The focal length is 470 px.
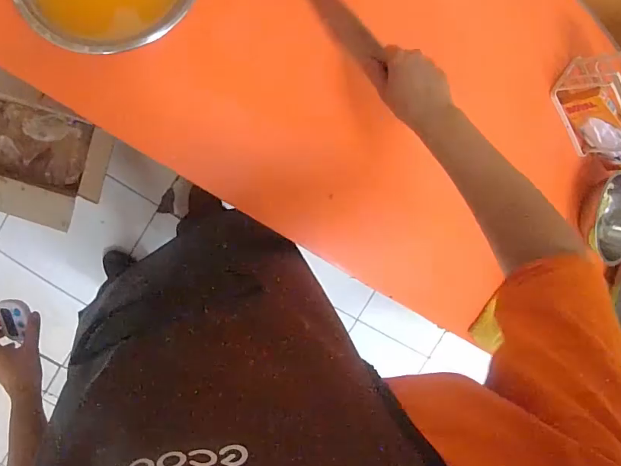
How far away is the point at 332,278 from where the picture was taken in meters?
0.67

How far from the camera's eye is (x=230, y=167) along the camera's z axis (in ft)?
2.00

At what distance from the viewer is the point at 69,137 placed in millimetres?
1117

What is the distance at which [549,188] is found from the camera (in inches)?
34.28

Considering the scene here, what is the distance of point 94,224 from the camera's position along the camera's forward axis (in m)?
1.33

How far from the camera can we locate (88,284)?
1377 millimetres

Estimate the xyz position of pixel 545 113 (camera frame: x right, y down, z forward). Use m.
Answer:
(0.472, -0.203, 0.812)

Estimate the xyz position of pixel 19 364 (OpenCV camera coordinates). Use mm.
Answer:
(-391, 204, 551)

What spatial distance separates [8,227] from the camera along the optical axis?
1.25 m

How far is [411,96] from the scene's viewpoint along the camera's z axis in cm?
52.5

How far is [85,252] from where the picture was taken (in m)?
1.34
